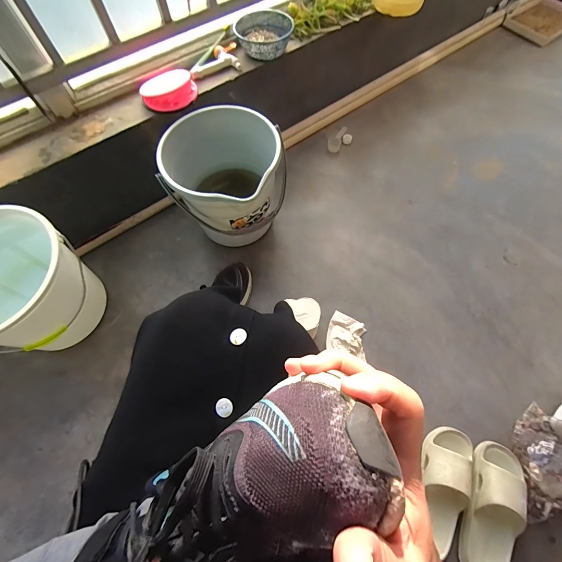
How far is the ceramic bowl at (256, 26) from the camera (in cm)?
91.1
